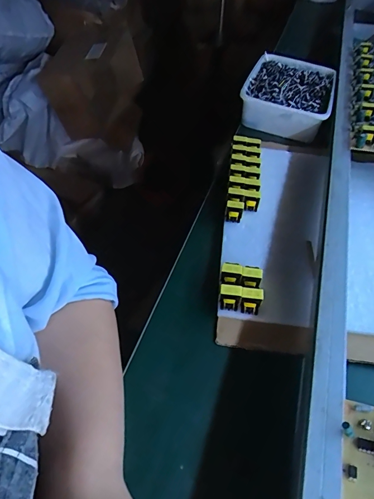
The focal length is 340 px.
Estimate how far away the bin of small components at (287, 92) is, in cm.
63.6
